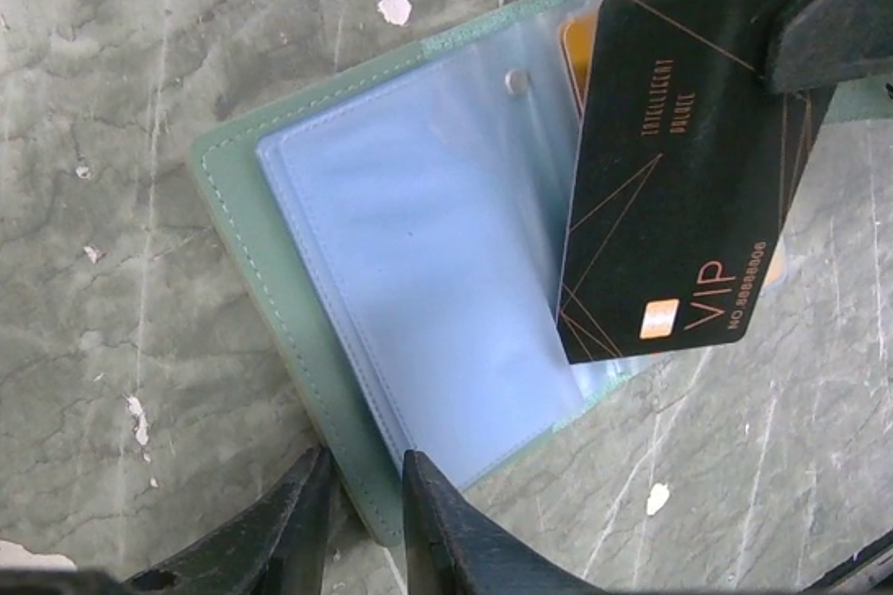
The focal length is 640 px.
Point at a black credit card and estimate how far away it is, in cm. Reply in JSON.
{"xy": [691, 161], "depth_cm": 13.7}
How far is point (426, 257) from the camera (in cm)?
14.6
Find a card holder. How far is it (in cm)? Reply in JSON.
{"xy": [422, 190], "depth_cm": 14.2}
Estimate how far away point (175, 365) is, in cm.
13.5
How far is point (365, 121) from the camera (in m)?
0.134
